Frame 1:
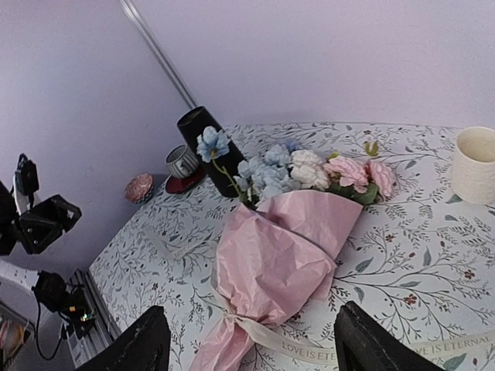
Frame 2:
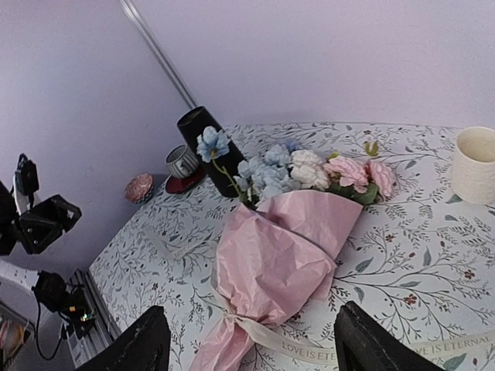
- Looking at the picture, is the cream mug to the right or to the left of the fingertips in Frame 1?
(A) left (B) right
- B
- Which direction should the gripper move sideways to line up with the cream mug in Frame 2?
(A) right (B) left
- A
